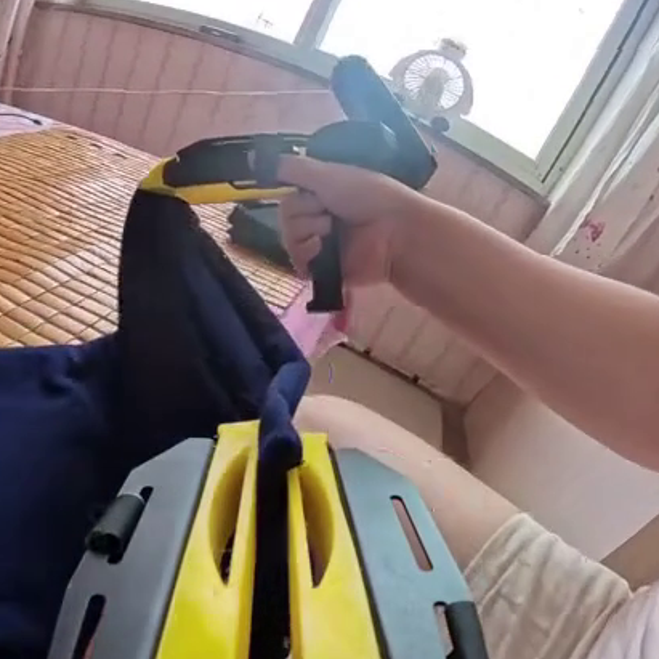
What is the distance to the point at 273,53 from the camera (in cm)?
140.0

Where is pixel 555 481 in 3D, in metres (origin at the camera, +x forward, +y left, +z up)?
(0.982, -0.557, -0.343)

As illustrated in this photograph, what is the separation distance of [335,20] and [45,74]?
3.759ft

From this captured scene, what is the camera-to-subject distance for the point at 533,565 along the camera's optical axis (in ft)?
0.790

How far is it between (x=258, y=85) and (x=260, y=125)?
141 millimetres

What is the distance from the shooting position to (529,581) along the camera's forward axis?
0.231 meters

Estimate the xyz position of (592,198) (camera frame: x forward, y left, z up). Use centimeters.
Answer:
(127.7, -81.2, 43.5)

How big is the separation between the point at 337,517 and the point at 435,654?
35 millimetres

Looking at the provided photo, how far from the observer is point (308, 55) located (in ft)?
4.744

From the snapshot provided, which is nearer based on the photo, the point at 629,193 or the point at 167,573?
the point at 167,573

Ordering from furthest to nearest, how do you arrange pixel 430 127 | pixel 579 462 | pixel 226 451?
pixel 430 127 → pixel 579 462 → pixel 226 451

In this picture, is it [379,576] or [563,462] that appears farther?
[563,462]

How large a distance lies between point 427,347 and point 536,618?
1.478m

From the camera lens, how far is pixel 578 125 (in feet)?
4.611

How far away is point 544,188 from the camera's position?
1.437 metres

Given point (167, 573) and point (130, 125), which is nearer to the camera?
point (167, 573)

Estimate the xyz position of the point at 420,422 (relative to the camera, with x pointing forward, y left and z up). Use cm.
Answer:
(154.1, -32.3, -31.5)

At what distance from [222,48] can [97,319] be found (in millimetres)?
1370

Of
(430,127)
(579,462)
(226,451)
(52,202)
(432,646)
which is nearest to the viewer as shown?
(432,646)

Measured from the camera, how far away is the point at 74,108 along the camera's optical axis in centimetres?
153.9

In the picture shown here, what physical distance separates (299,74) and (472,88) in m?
0.550

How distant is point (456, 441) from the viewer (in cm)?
154.1

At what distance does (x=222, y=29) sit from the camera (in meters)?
1.405
